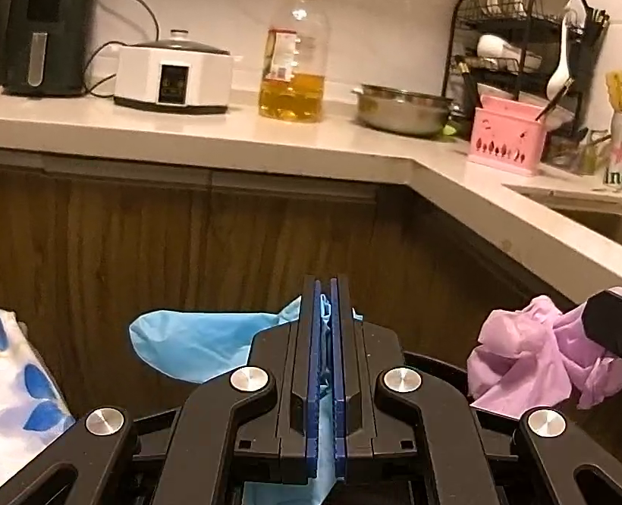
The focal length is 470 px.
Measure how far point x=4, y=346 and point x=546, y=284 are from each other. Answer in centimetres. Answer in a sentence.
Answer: The actual distance between point x=4, y=346 and point x=546, y=284 is close to 56.7 cm.
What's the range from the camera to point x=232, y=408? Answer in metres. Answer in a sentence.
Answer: Measured from the camera, point x=232, y=408 is 0.078 m away.
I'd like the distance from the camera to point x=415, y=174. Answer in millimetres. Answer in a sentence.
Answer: The range from the camera to point x=415, y=174 is 760 mm.
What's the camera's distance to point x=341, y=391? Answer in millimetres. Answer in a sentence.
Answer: The camera sees point x=341, y=391 at a depth of 87 mm.
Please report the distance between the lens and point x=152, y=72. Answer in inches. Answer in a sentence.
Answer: Point x=152, y=72 has a depth from the camera of 33.8 in.
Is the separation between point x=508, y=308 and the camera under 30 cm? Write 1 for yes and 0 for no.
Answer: 0
